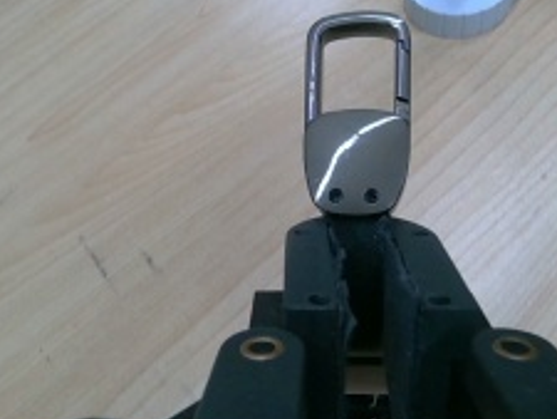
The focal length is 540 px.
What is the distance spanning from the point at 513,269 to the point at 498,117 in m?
0.080

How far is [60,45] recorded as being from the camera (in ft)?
1.158

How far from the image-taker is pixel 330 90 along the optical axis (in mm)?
290

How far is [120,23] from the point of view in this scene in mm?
351

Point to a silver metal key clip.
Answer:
(355,122)

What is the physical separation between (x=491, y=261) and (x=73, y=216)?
0.207m

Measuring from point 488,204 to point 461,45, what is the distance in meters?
0.098

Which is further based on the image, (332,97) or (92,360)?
(332,97)

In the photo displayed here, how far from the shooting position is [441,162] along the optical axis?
25.6 centimetres

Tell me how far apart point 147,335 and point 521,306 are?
0.162 meters

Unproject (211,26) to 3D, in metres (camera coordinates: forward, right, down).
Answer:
(0.333, -0.040, -0.111)

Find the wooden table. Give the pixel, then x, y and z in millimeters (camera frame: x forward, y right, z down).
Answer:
(25, 159), at (311, -142, -28)

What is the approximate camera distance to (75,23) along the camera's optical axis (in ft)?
1.181

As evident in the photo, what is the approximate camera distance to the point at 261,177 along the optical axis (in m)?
0.272

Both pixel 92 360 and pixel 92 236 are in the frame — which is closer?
pixel 92 360

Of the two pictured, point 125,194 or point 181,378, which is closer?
point 181,378

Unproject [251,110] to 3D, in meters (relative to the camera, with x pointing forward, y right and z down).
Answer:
(0.295, -0.014, -0.053)

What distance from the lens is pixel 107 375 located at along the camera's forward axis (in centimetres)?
23.8

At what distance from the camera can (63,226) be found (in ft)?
0.926
